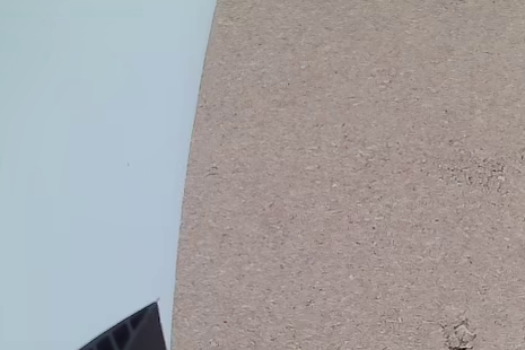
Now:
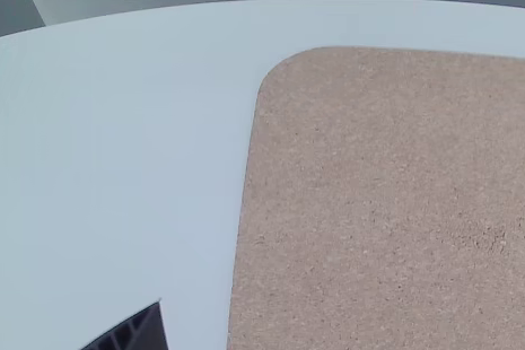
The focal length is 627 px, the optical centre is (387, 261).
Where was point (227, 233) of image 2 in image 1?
[178, 161]
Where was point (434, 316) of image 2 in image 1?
[413, 265]
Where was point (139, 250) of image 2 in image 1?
[84, 184]
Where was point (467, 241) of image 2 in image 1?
[458, 174]
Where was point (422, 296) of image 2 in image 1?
[400, 240]
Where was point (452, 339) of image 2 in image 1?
[433, 293]
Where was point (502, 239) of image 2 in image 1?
[501, 174]
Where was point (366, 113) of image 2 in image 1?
[344, 18]
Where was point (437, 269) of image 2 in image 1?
[419, 207]
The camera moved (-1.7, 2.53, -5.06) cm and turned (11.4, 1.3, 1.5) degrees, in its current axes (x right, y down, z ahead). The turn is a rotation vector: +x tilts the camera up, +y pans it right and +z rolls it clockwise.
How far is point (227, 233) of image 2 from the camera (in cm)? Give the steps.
Match in image 1: (178, 161)
Lens distortion: too large to triangulate
Depth: about 31.5 cm
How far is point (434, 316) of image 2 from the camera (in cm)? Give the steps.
Match in image 1: (413, 265)
Lens distortion: small
Corrected for the turn = (413, 265) rotated by (-11.4, -1.3, -1.5) degrees = (401, 391)
Disparity in y = 391 - 316 = 75 px
Pixels from centre = 391 - 261 = 130 px
Depth = (focal length * move down - pixels from centre * move ahead) / disparity = (627 * 2.53 - 130 * (-5.06)) / 75 = (1586.31 - (-657.8)) / 75 = 2244.11 / 75 = 29.9 cm
